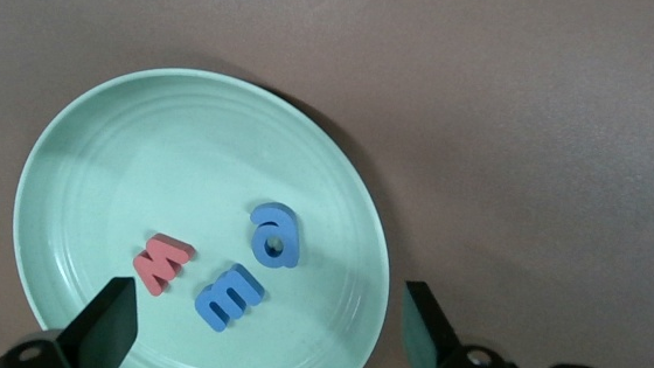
The green plate at (84, 186) sits 14.6 cm from the gripper's fingertips.
